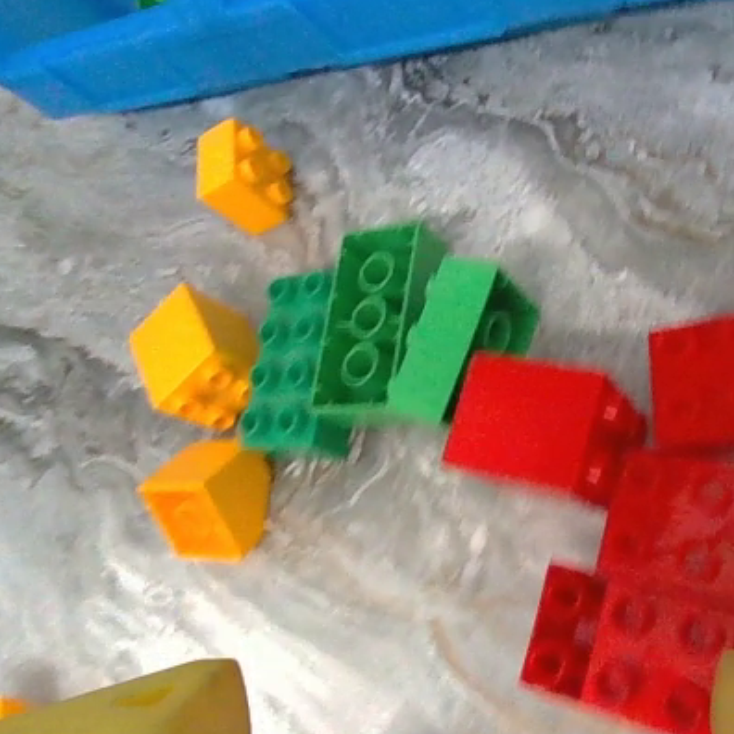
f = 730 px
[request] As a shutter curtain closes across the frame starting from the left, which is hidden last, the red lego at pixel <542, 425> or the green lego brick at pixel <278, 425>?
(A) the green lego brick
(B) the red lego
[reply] (B) the red lego
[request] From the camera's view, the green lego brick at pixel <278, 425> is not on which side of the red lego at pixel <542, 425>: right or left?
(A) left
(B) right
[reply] (B) right
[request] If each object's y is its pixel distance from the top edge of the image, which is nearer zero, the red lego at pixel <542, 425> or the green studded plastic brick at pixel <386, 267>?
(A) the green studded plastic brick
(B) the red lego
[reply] (A) the green studded plastic brick
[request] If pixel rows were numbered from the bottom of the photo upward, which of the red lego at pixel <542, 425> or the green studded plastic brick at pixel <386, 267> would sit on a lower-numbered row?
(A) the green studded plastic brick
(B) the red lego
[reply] (B) the red lego
